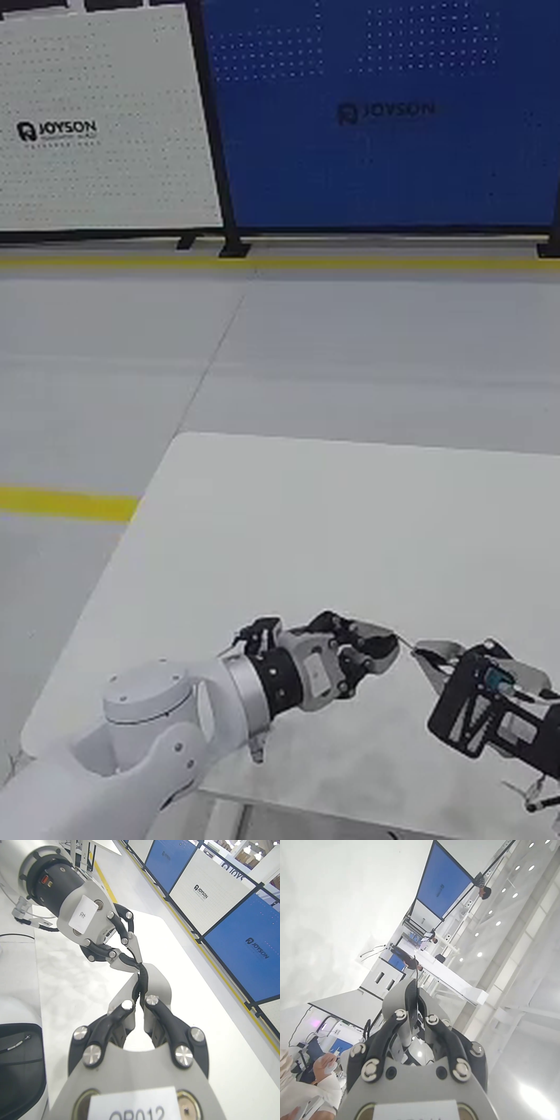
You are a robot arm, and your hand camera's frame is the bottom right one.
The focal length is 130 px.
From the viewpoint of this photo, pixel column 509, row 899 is 5.12 meters away.
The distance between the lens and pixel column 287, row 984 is 0.16 meters.
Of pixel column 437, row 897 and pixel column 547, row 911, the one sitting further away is pixel column 547, row 911.
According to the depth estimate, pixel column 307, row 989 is 0.21 meters from the camera.
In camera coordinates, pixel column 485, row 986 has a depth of 4.62 meters.
